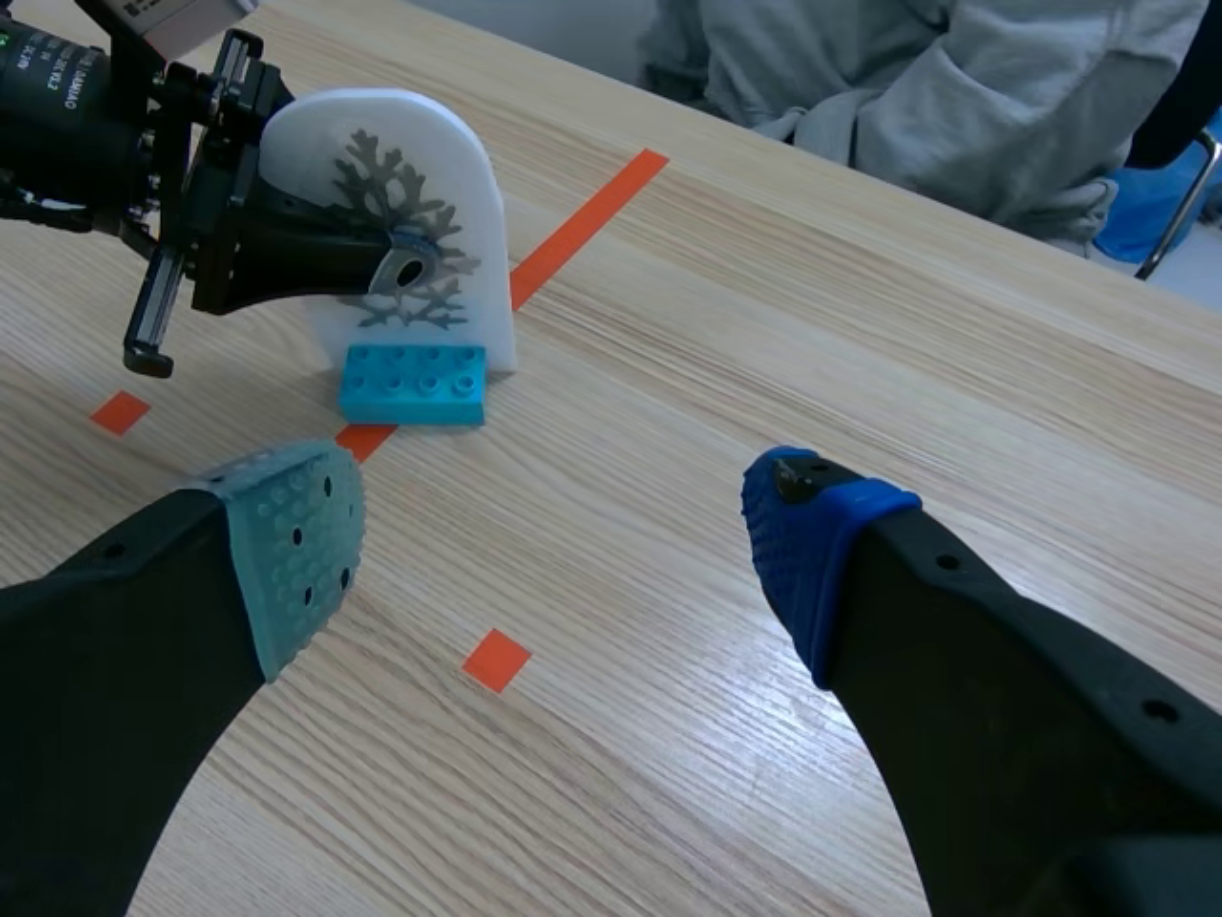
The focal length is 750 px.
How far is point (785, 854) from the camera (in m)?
0.26
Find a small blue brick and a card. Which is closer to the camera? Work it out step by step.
Small blue brick: pixel (411, 388), depth ≈ 34.1 cm
Card: pixel (384, 125), depth ≈ 25.6 cm
Depths: 25.6 < 34.1
Answer: card
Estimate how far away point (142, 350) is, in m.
0.24
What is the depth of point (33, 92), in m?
0.22
